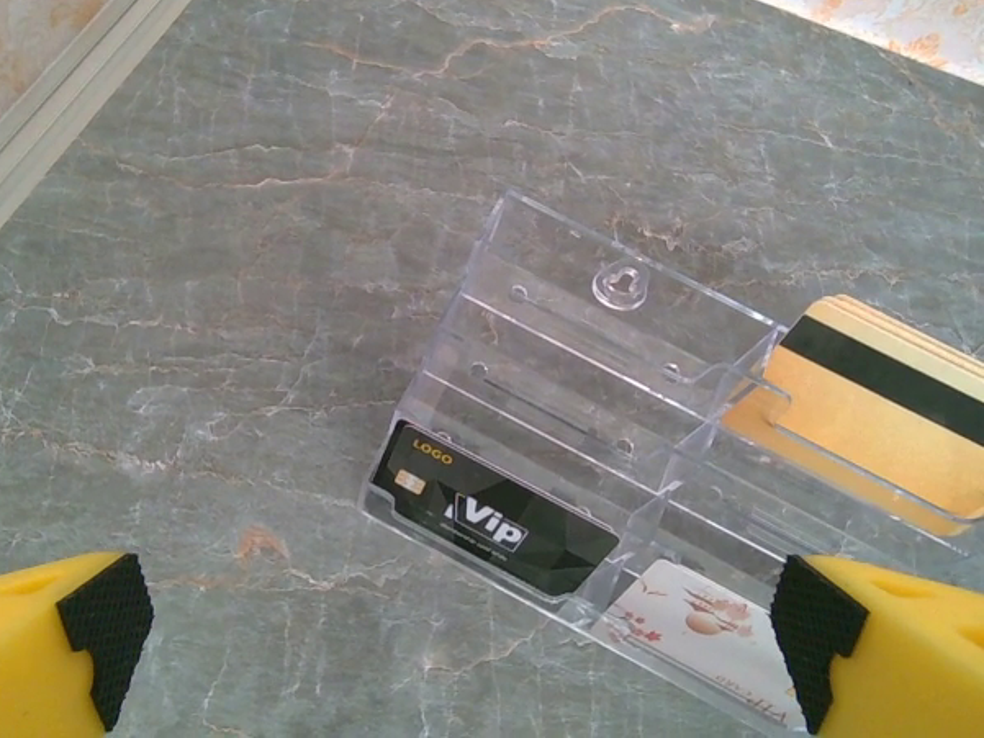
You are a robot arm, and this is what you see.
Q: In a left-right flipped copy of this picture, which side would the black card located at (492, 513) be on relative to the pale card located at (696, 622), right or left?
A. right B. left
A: A
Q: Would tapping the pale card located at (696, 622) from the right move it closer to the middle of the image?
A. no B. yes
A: B
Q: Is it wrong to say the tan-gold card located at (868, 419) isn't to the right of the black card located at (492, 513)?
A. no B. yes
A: B
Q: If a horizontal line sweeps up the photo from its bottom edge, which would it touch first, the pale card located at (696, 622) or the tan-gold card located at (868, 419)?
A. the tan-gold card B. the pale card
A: B
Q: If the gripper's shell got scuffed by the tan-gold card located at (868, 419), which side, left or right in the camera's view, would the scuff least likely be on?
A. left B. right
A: A
